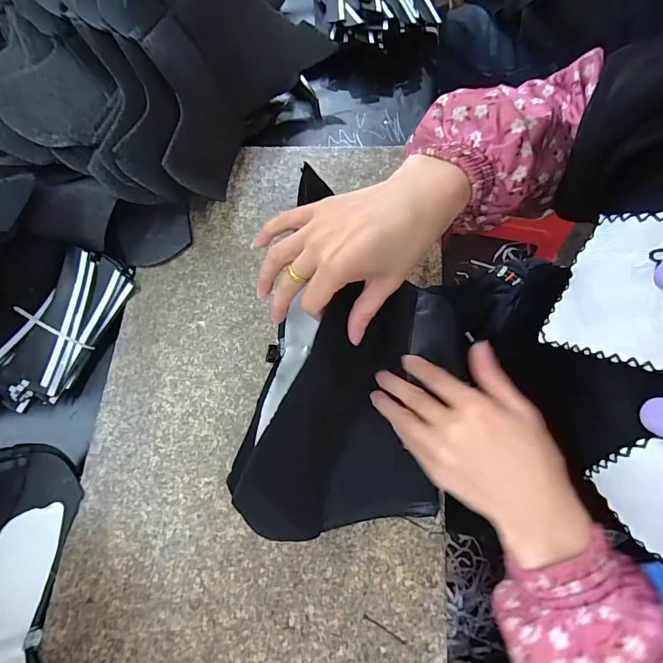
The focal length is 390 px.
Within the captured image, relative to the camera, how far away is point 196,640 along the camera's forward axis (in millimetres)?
289

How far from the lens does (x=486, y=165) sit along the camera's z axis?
242 mm

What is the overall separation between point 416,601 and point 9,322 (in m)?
0.408

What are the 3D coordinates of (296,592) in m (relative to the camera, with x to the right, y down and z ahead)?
(-0.026, 0.192, 0.293)

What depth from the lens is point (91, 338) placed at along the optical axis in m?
0.380

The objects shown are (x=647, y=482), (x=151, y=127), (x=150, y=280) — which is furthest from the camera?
(x=150, y=280)

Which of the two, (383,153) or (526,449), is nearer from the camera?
(526,449)

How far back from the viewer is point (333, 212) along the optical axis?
248mm

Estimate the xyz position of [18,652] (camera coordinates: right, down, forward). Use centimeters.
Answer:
(-22.7, 23.2, 28.9)

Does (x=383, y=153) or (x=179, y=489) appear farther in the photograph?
(x=383, y=153)

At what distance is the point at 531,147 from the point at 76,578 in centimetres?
45.3

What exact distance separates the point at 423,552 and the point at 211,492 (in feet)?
0.560

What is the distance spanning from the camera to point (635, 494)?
0.673 ft

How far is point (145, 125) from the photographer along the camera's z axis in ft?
1.102

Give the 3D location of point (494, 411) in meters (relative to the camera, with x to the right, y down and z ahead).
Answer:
(0.101, 0.050, 0.244)

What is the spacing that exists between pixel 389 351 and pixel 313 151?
234mm

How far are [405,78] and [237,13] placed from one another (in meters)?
0.197

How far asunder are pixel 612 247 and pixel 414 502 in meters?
0.216

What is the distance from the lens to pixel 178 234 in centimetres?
39.1

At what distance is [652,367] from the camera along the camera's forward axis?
196 millimetres

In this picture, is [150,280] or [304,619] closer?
[304,619]

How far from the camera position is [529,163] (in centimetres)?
24.6

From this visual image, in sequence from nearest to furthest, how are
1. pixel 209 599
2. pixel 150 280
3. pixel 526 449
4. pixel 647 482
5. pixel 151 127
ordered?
1. pixel 647 482
2. pixel 526 449
3. pixel 209 599
4. pixel 151 127
5. pixel 150 280
